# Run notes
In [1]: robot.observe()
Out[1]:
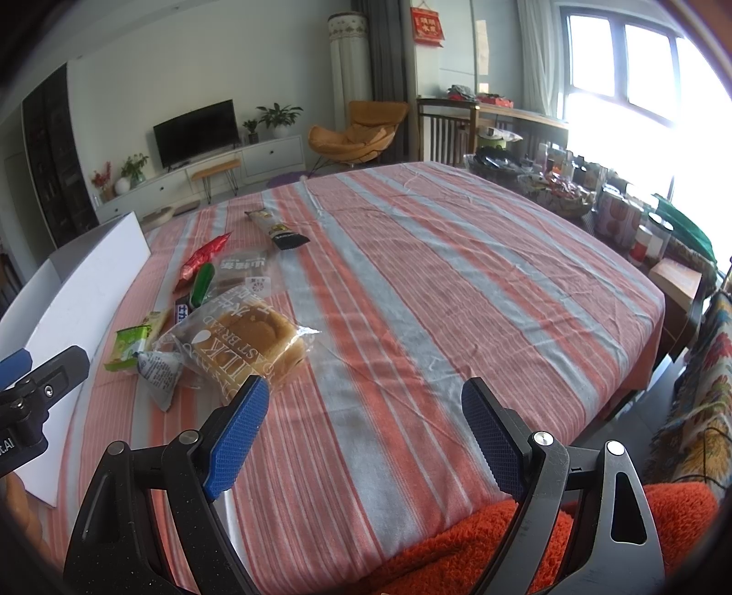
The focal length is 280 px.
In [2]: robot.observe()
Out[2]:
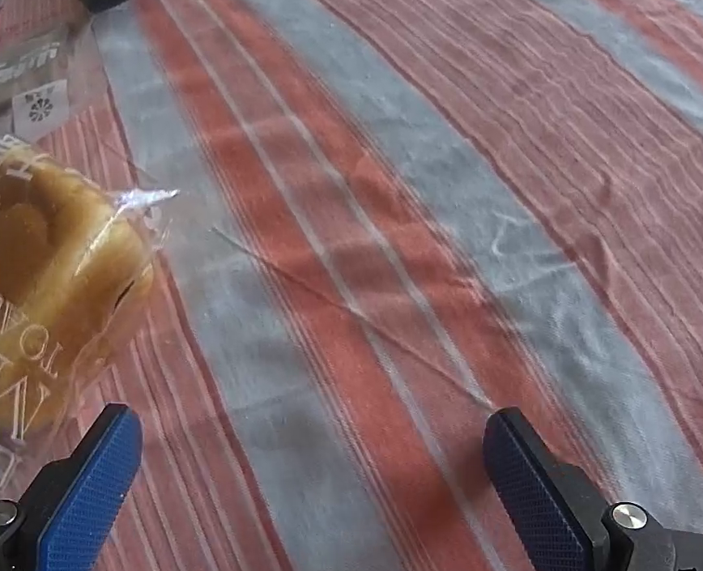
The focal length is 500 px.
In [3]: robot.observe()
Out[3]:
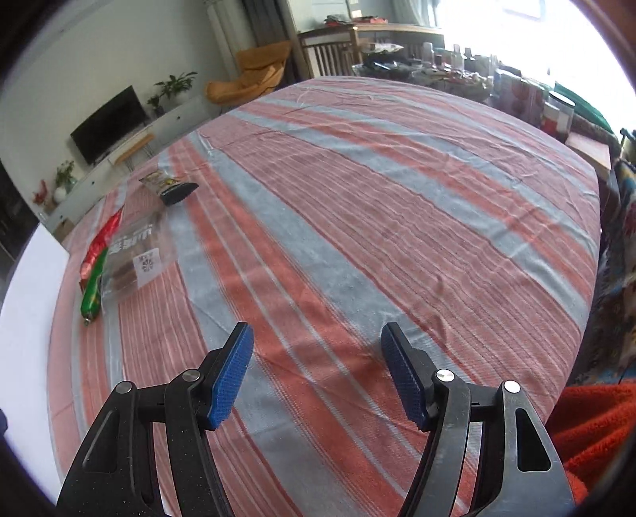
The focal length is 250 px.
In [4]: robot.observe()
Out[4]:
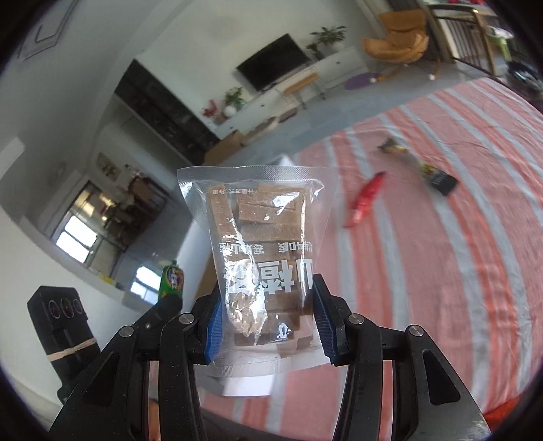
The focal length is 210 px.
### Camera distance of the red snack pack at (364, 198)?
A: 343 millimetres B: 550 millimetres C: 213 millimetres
A

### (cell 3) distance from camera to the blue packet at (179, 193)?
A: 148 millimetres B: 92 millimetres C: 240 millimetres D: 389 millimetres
C

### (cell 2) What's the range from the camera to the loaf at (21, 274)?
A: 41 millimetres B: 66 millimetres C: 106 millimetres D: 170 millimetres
C

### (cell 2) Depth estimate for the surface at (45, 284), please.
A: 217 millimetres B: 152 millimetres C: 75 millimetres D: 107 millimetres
D

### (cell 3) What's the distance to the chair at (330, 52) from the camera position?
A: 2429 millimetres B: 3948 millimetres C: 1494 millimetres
C

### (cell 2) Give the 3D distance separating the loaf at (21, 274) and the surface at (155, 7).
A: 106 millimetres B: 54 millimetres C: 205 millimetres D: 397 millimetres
C

